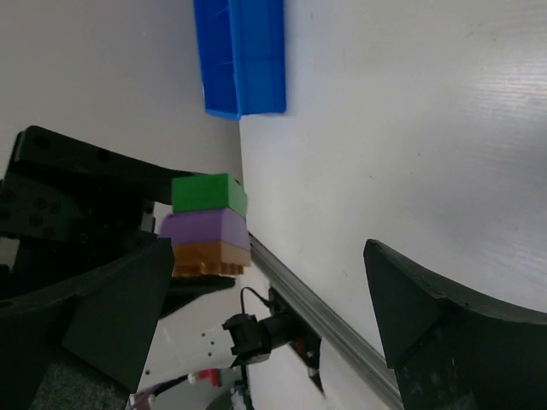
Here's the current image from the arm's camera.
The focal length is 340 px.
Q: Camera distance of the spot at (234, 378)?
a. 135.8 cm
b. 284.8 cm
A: b
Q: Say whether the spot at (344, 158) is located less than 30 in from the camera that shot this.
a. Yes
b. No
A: a
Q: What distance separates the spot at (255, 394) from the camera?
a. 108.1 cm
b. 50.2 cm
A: a
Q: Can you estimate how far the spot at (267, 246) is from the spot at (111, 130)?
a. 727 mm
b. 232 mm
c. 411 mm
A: c
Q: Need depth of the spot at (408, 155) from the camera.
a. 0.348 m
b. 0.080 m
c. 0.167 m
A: a
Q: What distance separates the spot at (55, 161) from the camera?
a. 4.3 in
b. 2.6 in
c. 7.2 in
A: c
